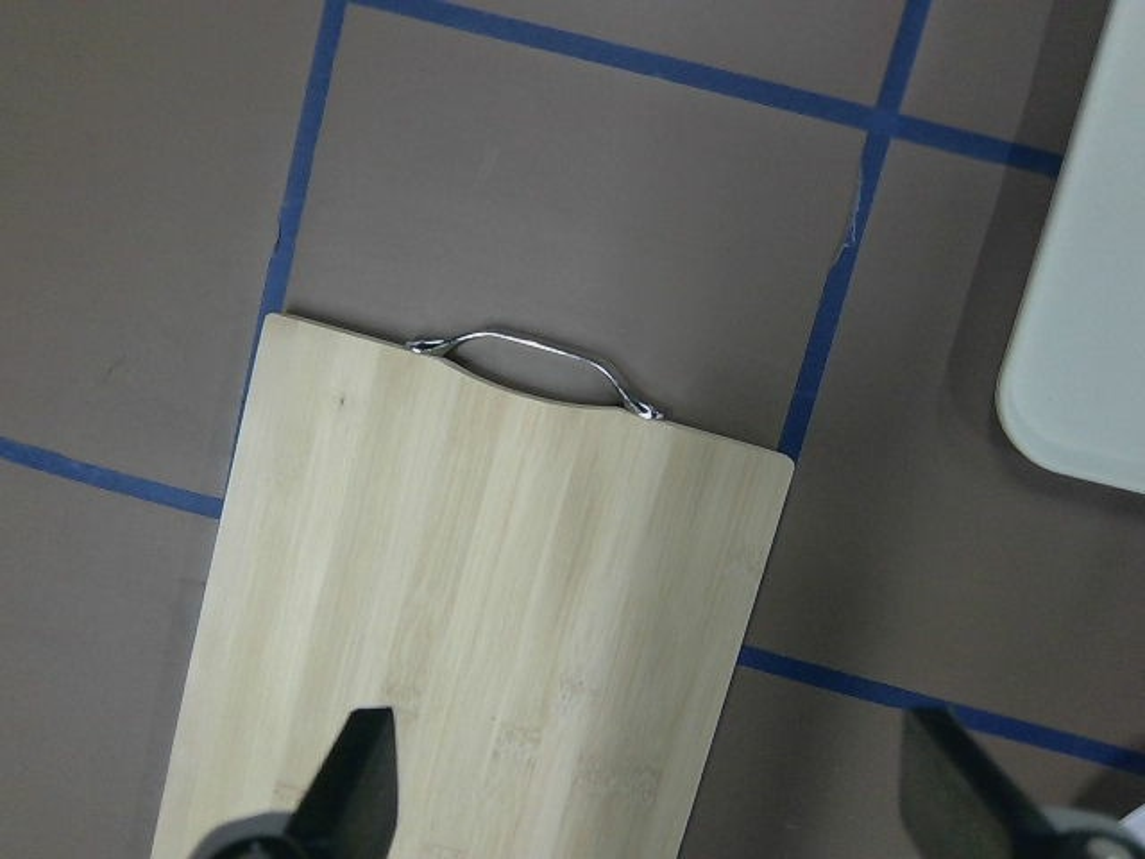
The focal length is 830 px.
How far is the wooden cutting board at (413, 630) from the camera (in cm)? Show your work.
Actual size ≈ 24.0 cm
Edges: (208, 584), (721, 700)
Size in the image = sqrt((721 - 208)^2 + (700 - 584)^2) = 526 px
Depth = focal length * actual size / size in the image = 830 * 24.0 / 526 = 37.9 cm
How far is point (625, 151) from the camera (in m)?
0.358
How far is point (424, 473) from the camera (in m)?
0.369
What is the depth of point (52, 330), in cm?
39.1
